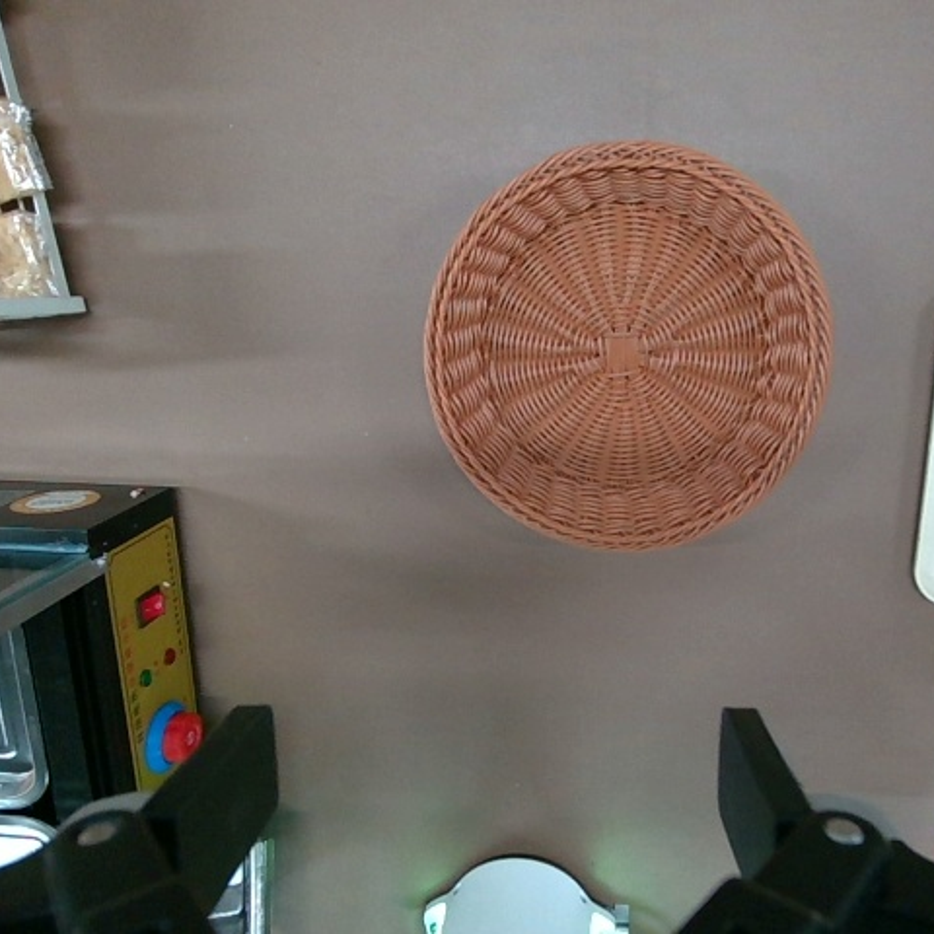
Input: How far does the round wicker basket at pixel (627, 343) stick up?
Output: 0.059 m
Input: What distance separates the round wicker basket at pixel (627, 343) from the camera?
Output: 0.579 m
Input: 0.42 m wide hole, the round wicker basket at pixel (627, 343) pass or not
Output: yes
